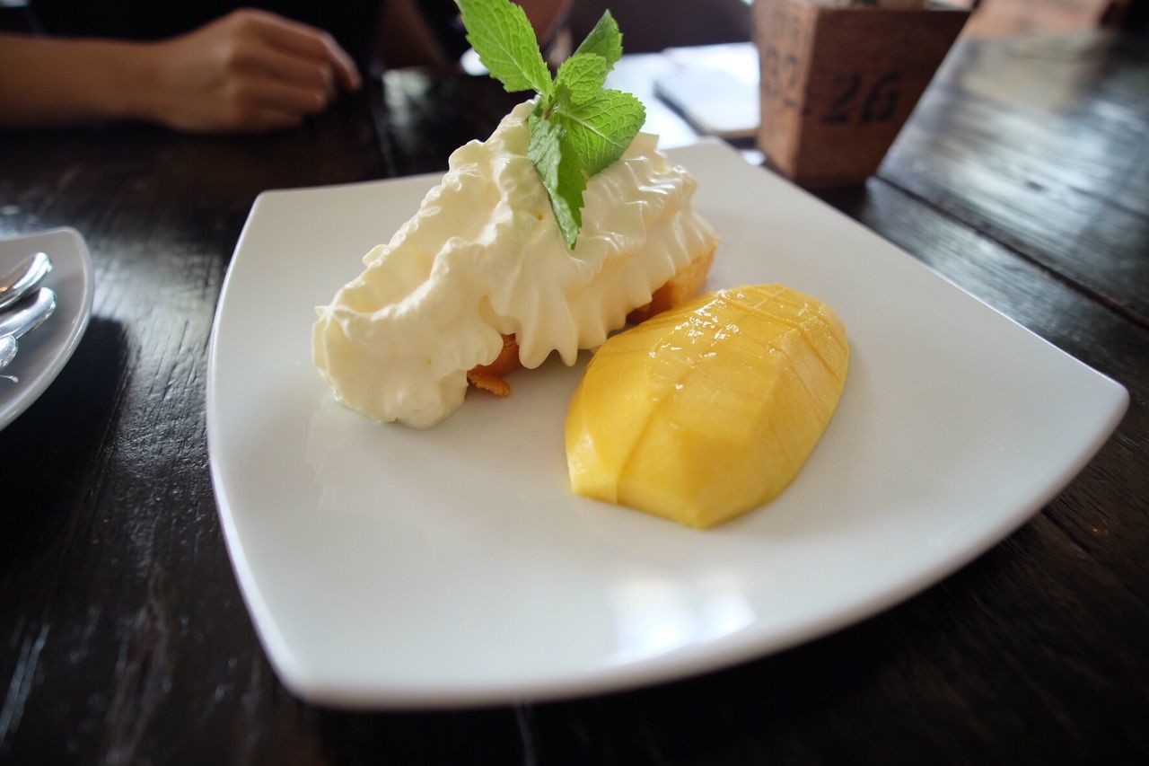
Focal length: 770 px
Query: How broad is the whipped cream swirl?
Result: I'd put it at 6.2 centimetres.
Query: What's the grasp width for the sliced mango?
Result: I'd say 5.5 centimetres.
Query: i need the depth for the whipped cream swirl
Result: Approximately 21.2 centimetres.
